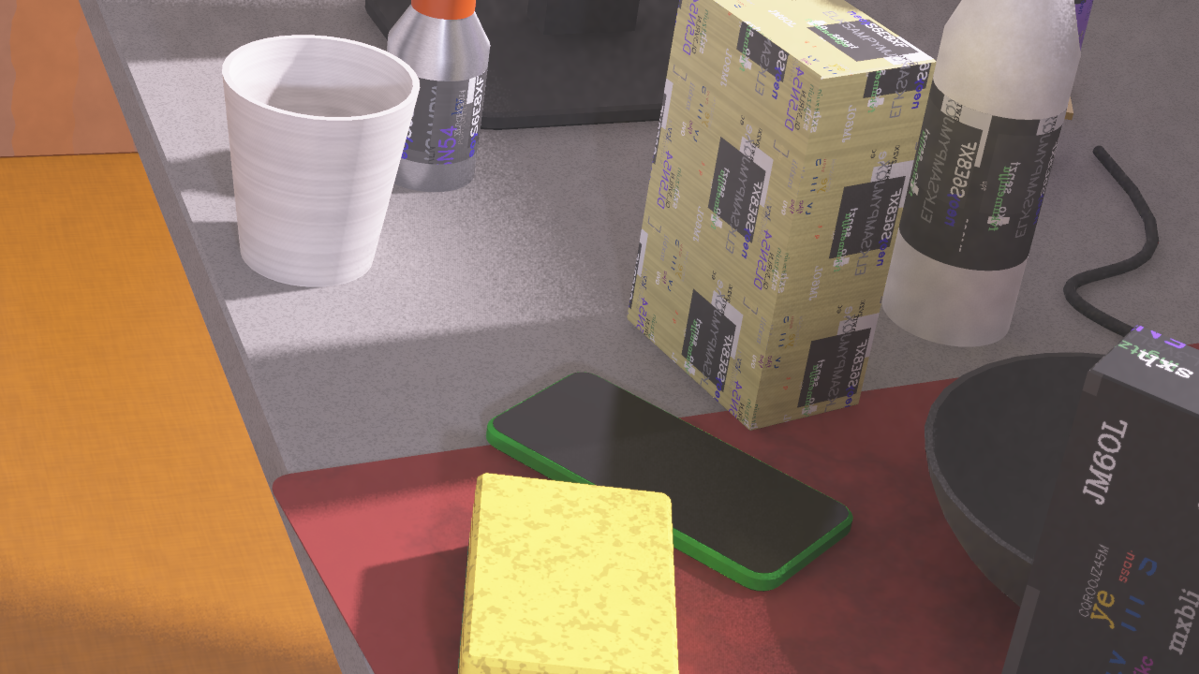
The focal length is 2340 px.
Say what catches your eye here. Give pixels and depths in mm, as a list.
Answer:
- box [777, 200]: 929 mm
- phone [683, 462]: 933 mm

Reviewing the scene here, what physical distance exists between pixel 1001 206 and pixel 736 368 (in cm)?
14.8

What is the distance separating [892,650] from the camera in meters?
0.860

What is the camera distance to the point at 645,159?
3.881ft

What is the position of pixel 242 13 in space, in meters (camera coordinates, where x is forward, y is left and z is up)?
(1.269, 0.194, 0.175)

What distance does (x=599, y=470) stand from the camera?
92.0 centimetres

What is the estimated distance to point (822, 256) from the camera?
0.944 meters

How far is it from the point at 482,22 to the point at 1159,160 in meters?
0.375

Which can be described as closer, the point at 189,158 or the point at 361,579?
the point at 361,579

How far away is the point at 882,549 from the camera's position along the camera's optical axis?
2.999 feet

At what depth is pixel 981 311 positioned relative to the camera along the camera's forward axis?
1054 millimetres

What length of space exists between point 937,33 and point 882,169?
46.5 cm

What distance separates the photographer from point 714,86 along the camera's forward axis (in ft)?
3.122

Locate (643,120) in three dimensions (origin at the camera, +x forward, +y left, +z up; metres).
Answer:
(1.219, -0.023, 0.113)

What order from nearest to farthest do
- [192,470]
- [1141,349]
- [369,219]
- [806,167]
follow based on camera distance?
1. [1141,349]
2. [806,167]
3. [369,219]
4. [192,470]

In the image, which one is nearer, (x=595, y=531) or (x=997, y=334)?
(x=595, y=531)

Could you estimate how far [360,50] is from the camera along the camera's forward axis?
1043 millimetres

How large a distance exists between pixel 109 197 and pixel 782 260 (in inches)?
78.87
